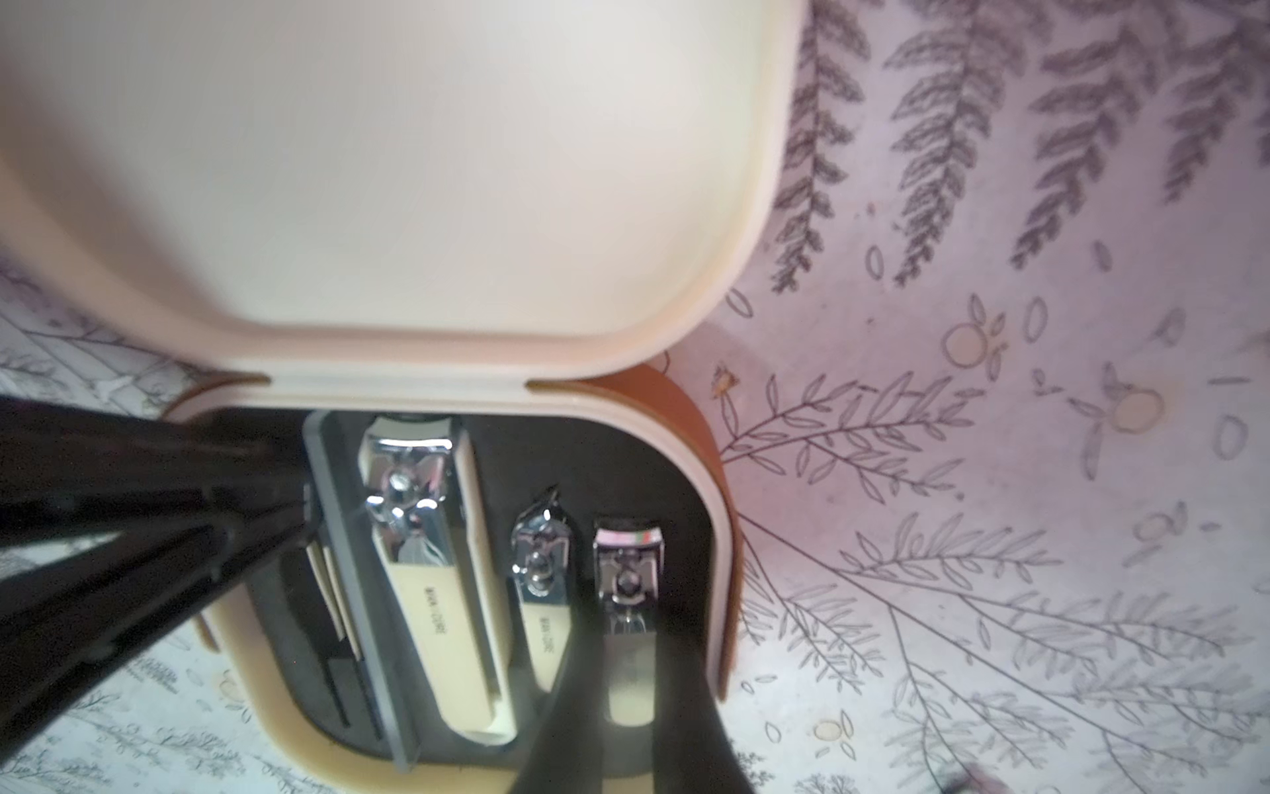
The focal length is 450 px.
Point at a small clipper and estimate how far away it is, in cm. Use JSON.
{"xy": [544, 533], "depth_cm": 8.8}
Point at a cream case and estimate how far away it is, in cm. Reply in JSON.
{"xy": [394, 208], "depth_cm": 6.2}
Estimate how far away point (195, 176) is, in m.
0.062
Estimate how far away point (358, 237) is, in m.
0.064
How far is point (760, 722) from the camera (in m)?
0.119
